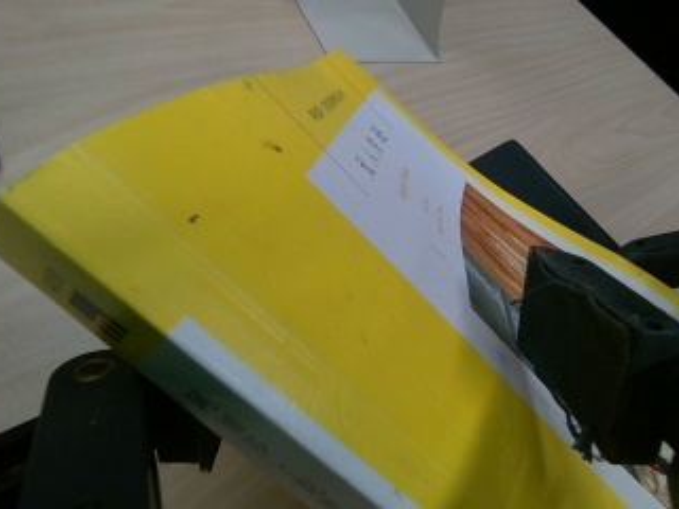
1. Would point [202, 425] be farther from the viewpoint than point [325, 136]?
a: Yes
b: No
b
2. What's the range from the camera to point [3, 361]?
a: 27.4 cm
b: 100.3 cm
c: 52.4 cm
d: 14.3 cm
d
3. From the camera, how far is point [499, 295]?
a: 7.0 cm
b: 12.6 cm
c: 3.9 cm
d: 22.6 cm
b
